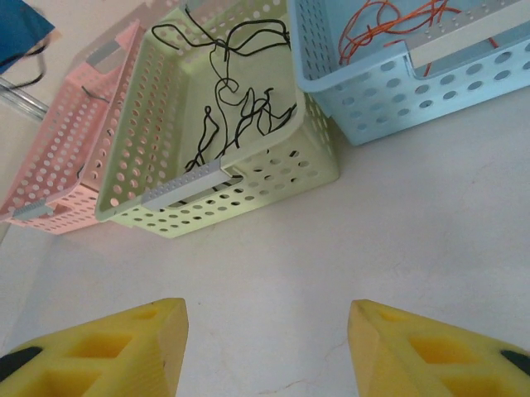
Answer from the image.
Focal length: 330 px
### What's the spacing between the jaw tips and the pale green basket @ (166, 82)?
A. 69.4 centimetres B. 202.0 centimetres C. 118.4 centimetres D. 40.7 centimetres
D. 40.7 centimetres

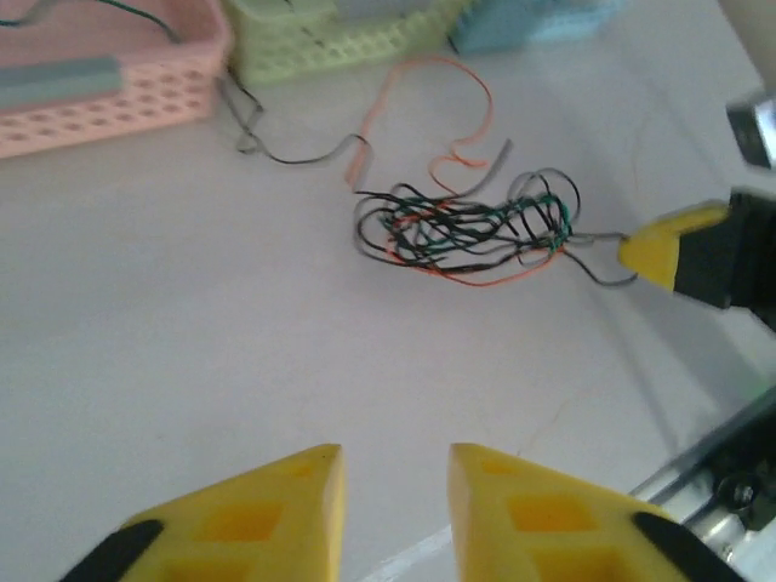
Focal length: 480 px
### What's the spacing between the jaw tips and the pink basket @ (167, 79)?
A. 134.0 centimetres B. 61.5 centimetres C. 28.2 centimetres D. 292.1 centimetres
C. 28.2 centimetres

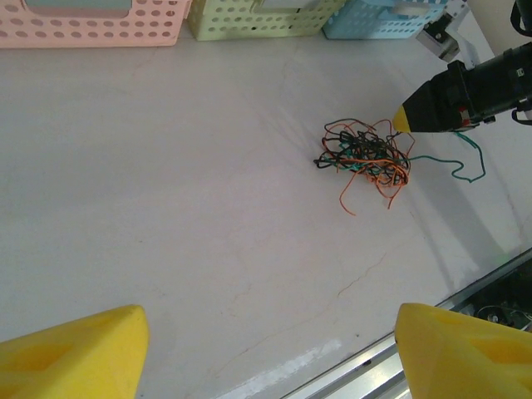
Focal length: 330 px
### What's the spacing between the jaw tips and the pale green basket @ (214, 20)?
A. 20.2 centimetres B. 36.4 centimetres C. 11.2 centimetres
B. 36.4 centimetres

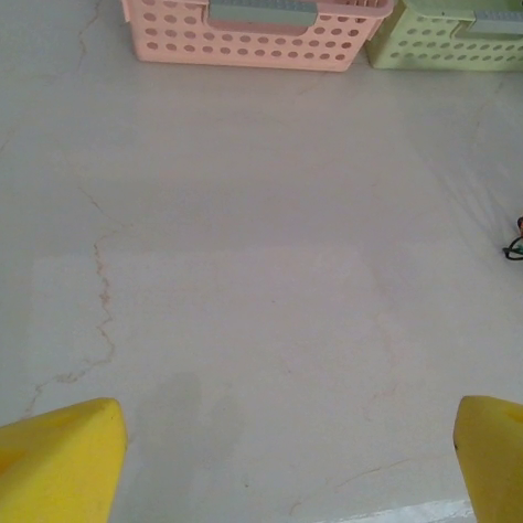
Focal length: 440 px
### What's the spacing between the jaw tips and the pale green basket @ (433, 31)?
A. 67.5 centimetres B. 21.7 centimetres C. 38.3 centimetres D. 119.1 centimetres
C. 38.3 centimetres

